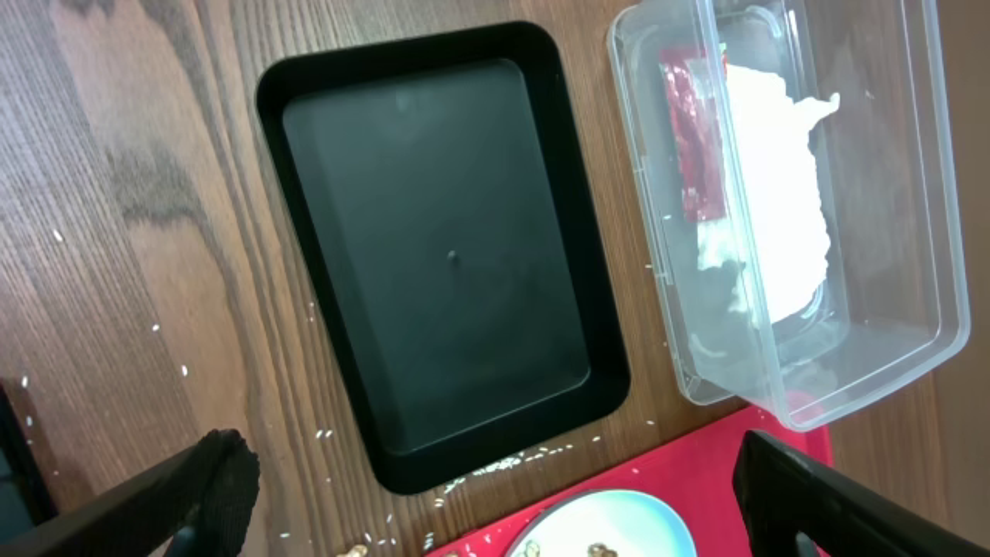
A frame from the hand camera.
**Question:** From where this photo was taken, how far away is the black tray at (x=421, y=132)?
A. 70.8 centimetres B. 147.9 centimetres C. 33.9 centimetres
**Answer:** C.

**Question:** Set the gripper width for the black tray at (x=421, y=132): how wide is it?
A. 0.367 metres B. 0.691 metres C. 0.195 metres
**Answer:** C.

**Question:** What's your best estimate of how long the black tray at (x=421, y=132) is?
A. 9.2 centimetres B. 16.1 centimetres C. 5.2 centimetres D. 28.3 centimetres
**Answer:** D.

